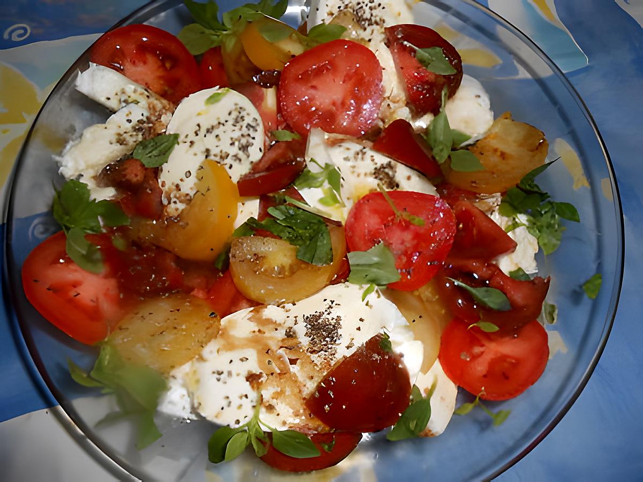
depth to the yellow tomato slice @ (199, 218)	15.1 in
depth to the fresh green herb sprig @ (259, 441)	14.9 in
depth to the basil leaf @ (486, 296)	15.1 in
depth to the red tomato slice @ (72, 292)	14.9 in
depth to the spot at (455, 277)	15.6 in
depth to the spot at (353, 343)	15.1 in
